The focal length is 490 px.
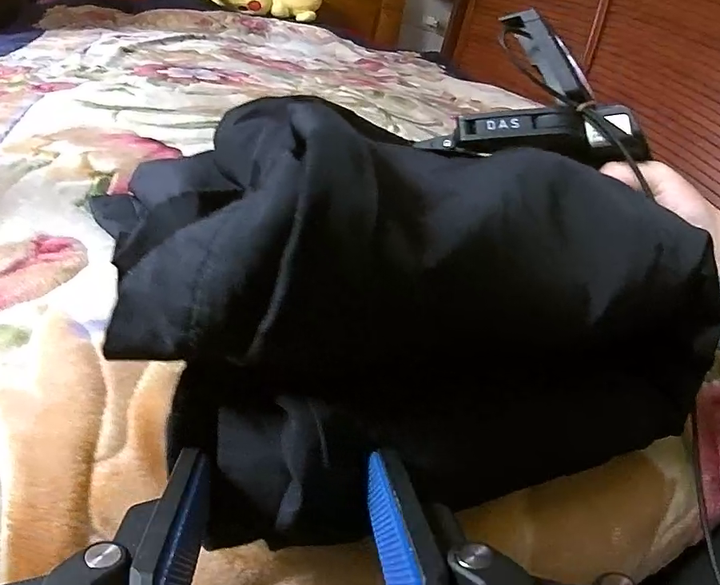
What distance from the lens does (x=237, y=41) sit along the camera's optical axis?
125.0 cm

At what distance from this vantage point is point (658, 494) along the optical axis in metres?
0.195

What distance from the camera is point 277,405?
11.8cm

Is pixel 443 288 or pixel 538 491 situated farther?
pixel 538 491

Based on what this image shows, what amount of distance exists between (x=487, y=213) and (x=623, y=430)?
4.03 inches

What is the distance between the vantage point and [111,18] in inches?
47.34

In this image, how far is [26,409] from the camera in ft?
0.444

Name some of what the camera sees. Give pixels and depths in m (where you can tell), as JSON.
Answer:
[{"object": "crumpled black garment", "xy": [420, 285], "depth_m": 0.106}, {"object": "wardrobe", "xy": [699, 5]}]

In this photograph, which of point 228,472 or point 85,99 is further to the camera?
point 85,99

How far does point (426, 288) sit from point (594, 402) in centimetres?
8.6

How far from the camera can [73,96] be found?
488mm

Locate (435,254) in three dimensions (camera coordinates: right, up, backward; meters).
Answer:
(0.017, 0.008, -0.107)

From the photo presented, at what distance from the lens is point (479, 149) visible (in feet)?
1.149

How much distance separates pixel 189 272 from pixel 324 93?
743 millimetres

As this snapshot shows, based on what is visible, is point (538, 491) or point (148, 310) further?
point (538, 491)

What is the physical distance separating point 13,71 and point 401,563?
0.841 metres

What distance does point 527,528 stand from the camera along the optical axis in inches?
6.33

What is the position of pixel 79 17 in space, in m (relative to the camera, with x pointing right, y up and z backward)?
(-0.794, 0.860, -1.146)
